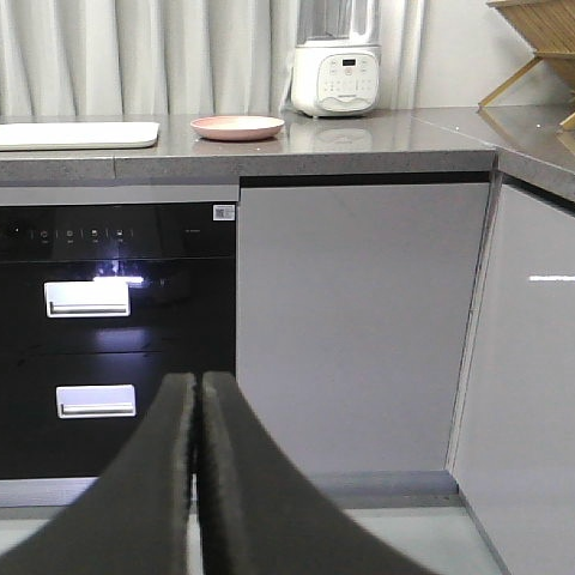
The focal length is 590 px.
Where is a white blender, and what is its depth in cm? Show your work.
Pixel: (337, 59)
Endpoints: (295, 58), (380, 58)
Span in the image = 380 - 295 = 85 px
True span ≈ 19.6 cm
Distance = focal length × true span / span in the image = 590 × 19.6 / 85 = 136.0 cm
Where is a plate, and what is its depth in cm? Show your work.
Pixel: (228, 132)
Endpoints: (193, 128), (280, 128)
Span in the image = 280 - 193 = 87 px
True span ≈ 18.1 cm
Distance = focal length × true span / span in the image = 590 × 18.1 / 87 = 122.7 cm
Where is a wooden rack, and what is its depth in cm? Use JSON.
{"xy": [550, 24], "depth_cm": 131.3}
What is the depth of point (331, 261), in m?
1.125
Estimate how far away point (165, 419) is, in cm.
7.0
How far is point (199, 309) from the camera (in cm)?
116.9
